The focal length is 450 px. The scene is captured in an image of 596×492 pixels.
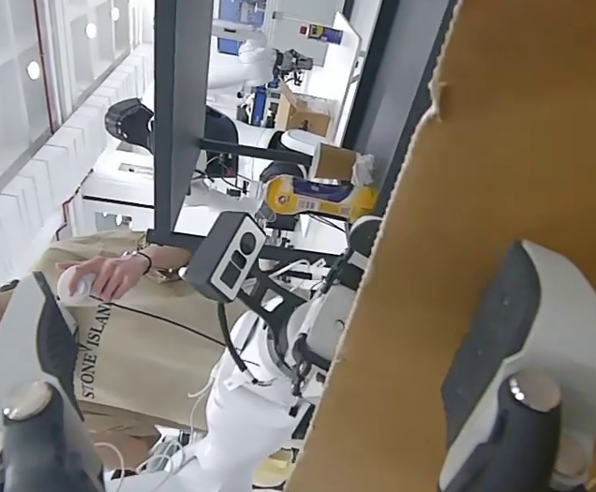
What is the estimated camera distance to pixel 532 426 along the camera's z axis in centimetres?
6.9

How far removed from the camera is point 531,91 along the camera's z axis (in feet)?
0.355

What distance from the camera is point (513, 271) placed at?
0.095m

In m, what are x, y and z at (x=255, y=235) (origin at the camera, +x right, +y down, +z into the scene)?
(-0.032, -0.006, 0.347)

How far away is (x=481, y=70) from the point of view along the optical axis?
0.107m

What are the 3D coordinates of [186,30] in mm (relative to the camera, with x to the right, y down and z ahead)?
(-138, -266, 544)

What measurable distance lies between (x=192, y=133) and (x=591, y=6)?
27.52 inches

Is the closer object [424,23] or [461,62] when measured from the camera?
[461,62]

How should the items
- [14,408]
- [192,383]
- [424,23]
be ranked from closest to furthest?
[14,408], [424,23], [192,383]

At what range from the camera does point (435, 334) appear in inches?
6.09

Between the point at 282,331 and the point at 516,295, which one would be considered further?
the point at 282,331

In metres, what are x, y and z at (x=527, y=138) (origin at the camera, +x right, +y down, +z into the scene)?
(0.059, -0.027, 0.114)

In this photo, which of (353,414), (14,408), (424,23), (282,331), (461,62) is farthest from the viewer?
(424,23)

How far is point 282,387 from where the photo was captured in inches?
17.99

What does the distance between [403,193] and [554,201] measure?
41 millimetres

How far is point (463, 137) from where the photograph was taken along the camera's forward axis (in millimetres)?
117

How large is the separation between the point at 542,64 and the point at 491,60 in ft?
0.039

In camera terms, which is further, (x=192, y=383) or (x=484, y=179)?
(x=192, y=383)

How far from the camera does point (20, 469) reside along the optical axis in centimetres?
6.9

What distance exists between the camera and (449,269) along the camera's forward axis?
13.9cm

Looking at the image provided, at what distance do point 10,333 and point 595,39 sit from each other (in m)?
0.146

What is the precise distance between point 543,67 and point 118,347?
2.698ft

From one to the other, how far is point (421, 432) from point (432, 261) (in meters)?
0.084
